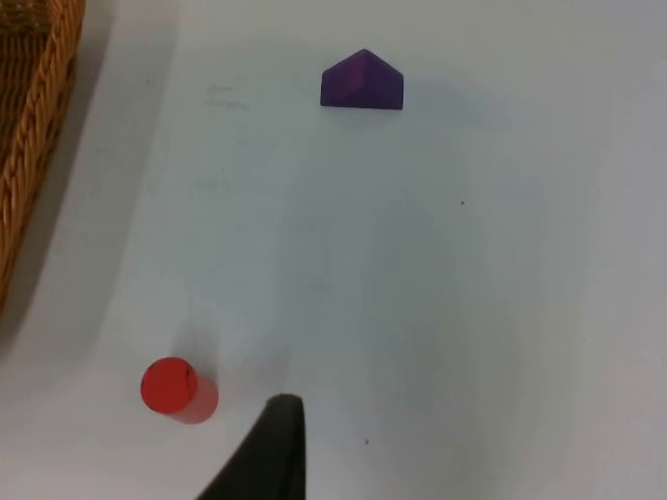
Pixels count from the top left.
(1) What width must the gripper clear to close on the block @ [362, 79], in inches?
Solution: 1.6 inches
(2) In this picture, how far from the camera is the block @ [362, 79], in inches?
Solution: 16.8 inches
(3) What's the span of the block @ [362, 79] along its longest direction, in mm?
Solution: 58 millimeters
